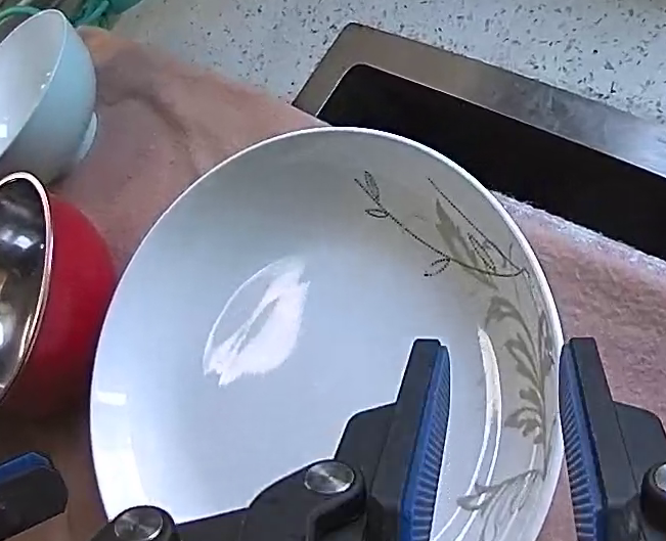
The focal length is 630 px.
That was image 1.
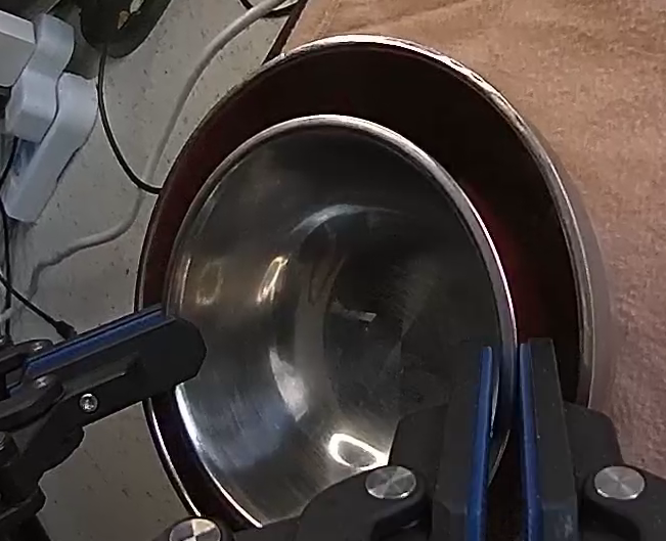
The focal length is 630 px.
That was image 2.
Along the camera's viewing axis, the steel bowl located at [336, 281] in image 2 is 18.9 cm out.
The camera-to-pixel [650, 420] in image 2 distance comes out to 16.2 cm.
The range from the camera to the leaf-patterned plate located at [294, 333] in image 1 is 23.1 cm.
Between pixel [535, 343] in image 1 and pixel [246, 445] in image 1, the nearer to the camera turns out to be pixel [535, 343] in image 1.
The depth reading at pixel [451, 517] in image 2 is 7.7 cm.
